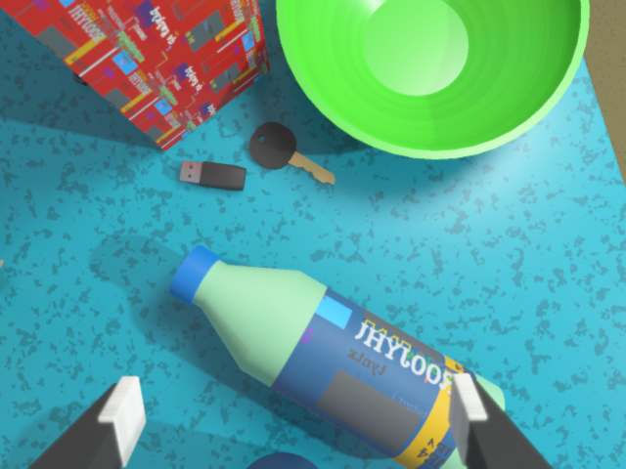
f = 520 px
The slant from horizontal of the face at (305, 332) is 12°.
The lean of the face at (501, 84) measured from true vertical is 51°.
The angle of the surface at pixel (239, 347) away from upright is 42°.
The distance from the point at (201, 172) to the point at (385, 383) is 15.4 centimetres.
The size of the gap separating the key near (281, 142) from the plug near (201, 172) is 0.7 centimetres.
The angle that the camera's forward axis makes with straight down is 5°.
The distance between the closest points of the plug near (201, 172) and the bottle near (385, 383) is 4.0 centimetres.
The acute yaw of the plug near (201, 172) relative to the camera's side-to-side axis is 8°.
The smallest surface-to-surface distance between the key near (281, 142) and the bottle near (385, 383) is 5.7 centimetres.
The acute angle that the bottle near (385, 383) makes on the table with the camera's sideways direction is 30°.
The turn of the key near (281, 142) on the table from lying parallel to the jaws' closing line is 33°.
